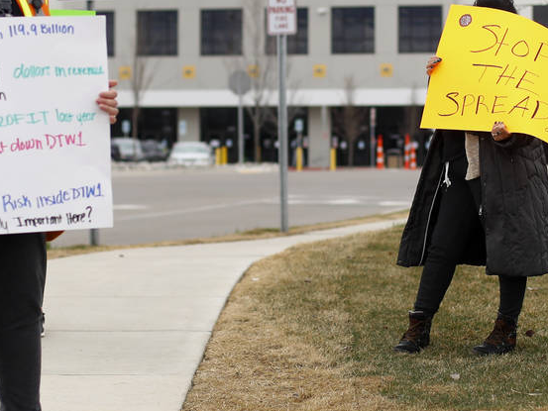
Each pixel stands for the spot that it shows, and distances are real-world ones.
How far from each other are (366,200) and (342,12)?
1360 inches

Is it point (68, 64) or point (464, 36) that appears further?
point (464, 36)

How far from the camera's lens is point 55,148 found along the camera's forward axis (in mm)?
4445

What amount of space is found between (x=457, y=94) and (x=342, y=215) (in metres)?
13.0

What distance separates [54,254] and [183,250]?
1.18 m

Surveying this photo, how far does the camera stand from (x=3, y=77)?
4.42 meters

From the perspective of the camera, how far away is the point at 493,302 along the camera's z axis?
7.85 meters

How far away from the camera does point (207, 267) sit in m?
9.76

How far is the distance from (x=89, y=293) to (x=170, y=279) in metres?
0.72

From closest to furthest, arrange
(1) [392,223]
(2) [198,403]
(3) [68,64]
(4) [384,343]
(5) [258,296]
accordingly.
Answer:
(3) [68,64]
(2) [198,403]
(4) [384,343]
(5) [258,296]
(1) [392,223]

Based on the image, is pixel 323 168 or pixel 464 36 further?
pixel 323 168

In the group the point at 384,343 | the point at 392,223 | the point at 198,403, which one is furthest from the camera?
the point at 392,223

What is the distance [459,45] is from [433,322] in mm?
1875

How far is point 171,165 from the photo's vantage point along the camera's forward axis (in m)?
45.8

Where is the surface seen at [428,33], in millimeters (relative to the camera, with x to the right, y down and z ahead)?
(6964, -7773, 55348)

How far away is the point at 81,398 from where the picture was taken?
18.8 ft

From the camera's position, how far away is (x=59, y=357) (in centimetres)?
671

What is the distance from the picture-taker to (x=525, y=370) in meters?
5.84

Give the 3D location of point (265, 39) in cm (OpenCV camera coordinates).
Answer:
(-41, -762, 5658)

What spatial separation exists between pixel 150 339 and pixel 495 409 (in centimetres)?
259

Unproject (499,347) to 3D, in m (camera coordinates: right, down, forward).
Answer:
(1.15, 0.72, 6.27)

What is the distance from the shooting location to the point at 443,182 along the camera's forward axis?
634cm

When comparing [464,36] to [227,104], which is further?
[227,104]
